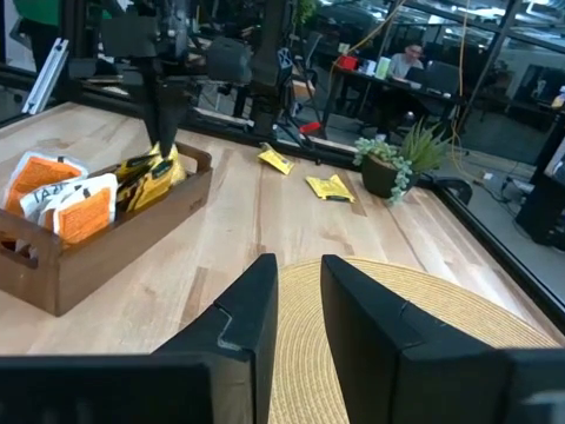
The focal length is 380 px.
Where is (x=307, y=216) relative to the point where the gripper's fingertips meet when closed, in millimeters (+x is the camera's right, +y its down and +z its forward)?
(27, -12, 416)

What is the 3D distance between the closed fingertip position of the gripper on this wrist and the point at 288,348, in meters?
0.21

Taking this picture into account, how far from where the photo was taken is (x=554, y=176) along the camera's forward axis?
322.8 cm

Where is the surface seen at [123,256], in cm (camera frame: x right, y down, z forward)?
(-14.0, 3.9, 32.9)

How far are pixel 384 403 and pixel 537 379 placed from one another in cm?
3.7

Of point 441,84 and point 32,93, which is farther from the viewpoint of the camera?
point 441,84

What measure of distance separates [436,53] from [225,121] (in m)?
3.86

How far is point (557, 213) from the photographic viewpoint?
119.84 inches

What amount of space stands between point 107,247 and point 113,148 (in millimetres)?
303

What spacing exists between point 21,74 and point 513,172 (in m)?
4.46

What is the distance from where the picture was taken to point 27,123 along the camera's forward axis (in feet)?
1.82

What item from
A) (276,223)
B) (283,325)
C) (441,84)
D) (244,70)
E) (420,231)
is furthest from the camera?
(441,84)

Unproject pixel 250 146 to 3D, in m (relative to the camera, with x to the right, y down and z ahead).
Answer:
(-0.063, -0.125, 0.730)

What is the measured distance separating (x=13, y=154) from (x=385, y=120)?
3.97 metres

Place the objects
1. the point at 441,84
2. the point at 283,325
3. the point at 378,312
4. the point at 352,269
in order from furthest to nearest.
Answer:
the point at 441,84 > the point at 283,325 > the point at 352,269 > the point at 378,312

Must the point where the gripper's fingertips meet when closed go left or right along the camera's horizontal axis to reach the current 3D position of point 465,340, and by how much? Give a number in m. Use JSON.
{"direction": "right", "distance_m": 0.023}

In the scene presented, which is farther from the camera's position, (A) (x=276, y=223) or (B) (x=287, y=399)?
(A) (x=276, y=223)

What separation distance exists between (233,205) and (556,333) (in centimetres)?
39.7

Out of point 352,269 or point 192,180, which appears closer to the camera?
point 352,269

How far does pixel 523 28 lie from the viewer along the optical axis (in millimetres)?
3799

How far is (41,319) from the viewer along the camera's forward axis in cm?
26.2

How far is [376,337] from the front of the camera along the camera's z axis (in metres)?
0.07

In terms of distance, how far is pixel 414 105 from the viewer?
3982 millimetres

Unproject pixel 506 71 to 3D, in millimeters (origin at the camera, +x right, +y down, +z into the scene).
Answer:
(2286, -1436, 3944)

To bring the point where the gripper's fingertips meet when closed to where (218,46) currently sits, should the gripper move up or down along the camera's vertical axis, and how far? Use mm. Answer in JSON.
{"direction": "up", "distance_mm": 178}

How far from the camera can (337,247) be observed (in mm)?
469

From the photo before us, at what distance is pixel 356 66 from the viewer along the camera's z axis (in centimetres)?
379.8
